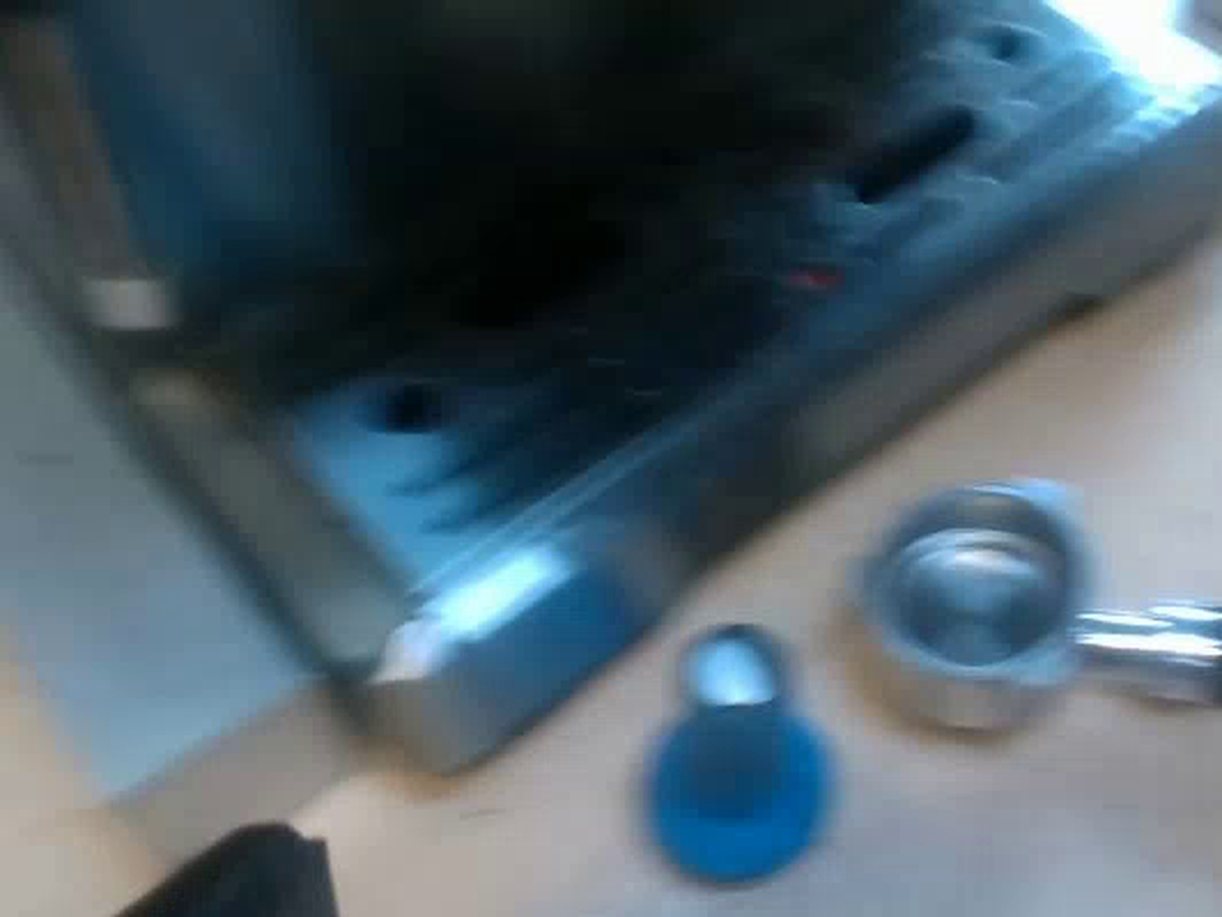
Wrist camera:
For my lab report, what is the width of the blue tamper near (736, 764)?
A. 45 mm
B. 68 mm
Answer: A
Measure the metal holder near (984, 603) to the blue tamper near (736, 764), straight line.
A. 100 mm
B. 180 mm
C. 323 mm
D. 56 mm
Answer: A
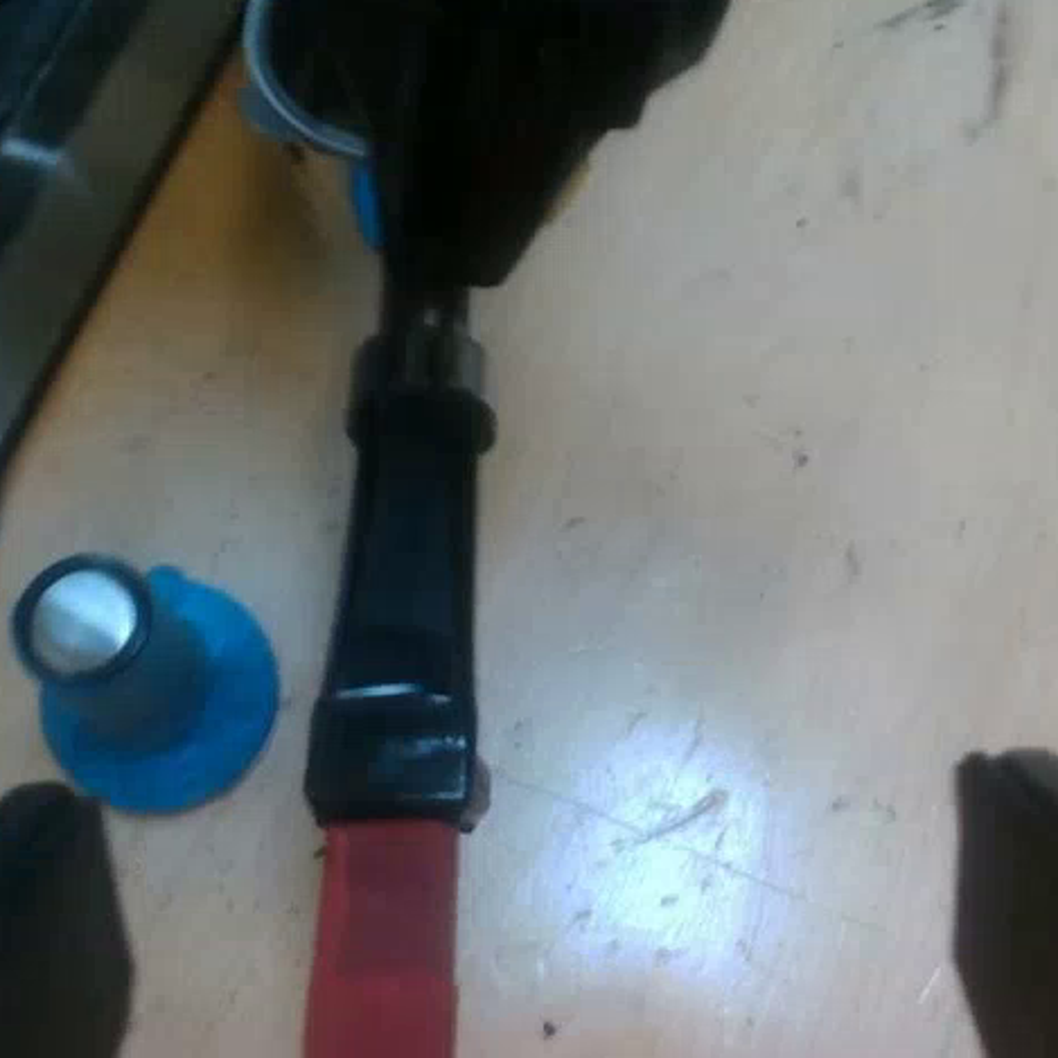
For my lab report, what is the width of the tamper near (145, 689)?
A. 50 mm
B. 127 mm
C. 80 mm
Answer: A
